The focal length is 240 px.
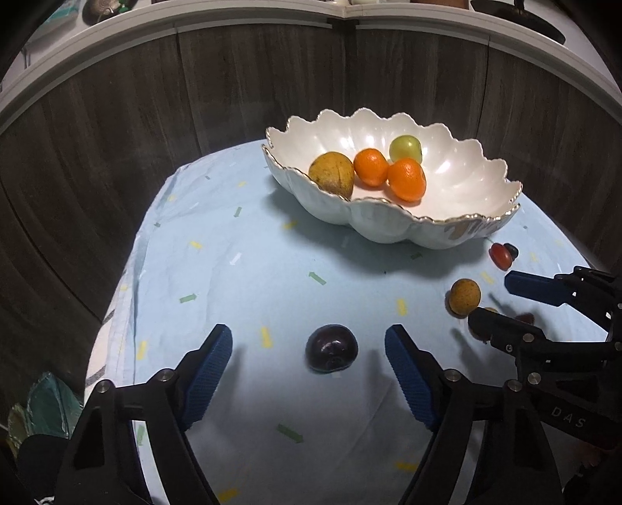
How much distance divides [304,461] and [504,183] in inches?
12.02

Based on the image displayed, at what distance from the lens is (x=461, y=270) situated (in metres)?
0.178

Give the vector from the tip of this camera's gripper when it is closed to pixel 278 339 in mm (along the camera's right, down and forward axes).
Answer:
(-19, 14, 16)

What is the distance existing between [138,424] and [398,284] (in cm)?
21.3

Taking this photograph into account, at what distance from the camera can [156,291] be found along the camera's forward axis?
17.2 centimetres

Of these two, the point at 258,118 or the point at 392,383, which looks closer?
the point at 392,383

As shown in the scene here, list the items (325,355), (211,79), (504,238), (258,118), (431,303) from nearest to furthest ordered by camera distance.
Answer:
(325,355) → (431,303) → (504,238) → (211,79) → (258,118)

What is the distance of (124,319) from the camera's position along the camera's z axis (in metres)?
0.150

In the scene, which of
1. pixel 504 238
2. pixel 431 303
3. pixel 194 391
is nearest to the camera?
pixel 194 391

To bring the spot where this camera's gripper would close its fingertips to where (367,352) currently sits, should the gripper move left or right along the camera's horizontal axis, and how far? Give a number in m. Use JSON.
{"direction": "right", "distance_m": 0.037}

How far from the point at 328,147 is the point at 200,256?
0.224 m

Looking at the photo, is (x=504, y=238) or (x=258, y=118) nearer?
(x=504, y=238)

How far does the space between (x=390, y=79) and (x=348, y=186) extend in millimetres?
468

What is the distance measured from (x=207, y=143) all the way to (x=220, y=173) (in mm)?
166

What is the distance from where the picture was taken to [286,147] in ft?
0.822

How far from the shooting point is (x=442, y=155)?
0.280 m

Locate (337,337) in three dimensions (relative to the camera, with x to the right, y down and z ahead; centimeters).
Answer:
(1.6, 4.0, 12.5)

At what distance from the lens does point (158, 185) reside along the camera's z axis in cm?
37.8

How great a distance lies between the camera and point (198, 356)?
8.0 centimetres

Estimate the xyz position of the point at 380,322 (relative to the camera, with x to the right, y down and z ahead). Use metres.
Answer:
(0.049, 0.040, 0.153)

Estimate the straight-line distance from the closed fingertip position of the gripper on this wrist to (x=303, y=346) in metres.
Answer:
0.022

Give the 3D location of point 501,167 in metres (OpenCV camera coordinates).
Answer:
(0.230, -0.115, 0.197)

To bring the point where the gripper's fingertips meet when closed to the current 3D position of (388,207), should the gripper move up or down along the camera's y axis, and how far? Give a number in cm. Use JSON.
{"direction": "up", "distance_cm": 6.7}

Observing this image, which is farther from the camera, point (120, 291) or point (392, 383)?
point (120, 291)

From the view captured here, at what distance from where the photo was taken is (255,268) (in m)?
0.188

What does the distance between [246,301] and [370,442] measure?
4.94 inches

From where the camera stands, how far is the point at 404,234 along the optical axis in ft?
0.492
